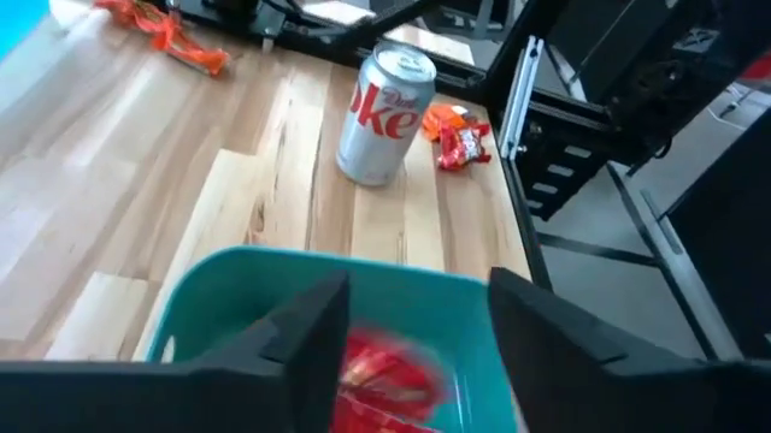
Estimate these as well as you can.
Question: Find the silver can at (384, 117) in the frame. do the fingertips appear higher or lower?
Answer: lower

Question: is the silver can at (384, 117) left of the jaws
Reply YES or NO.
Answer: YES

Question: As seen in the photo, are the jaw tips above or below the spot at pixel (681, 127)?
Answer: below

